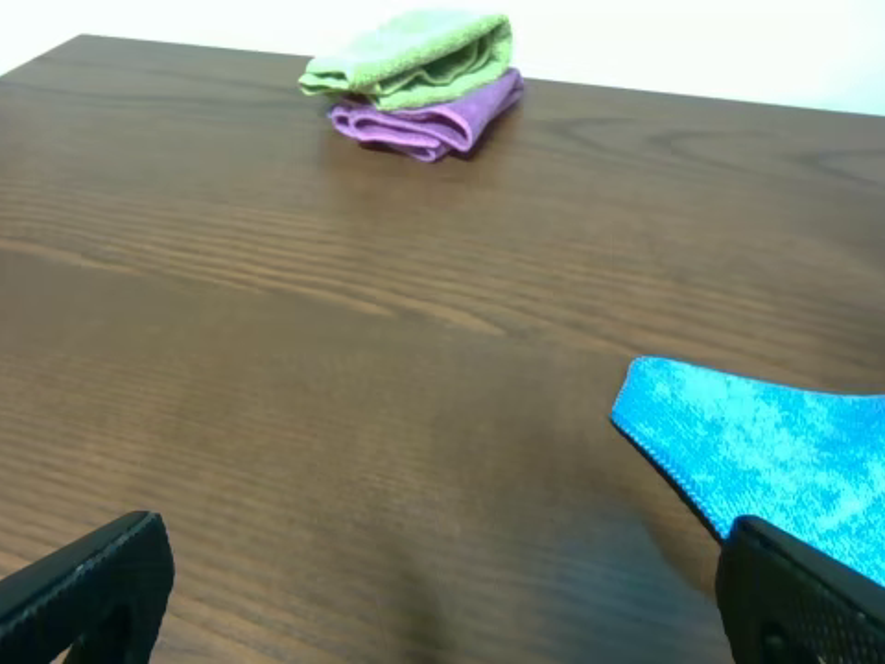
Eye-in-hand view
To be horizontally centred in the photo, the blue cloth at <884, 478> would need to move left.
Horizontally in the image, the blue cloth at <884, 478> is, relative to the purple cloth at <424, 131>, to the right.
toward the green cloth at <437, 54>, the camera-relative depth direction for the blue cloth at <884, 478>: farther
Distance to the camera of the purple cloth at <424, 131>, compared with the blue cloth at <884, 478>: farther.
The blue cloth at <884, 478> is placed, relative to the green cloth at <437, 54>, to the right in this shot.
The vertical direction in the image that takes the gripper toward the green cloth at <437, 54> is up.
